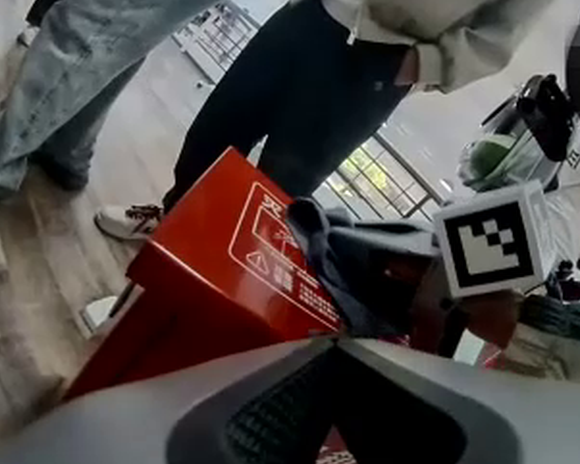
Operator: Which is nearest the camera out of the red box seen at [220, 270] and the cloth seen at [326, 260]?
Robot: The red box.
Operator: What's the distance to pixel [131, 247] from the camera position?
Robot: 81.1 cm.
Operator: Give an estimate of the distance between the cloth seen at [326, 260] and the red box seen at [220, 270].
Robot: 11.1 cm.
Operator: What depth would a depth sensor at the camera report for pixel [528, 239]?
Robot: 15.0 cm.
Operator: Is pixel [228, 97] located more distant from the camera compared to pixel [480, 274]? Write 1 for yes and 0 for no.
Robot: 1
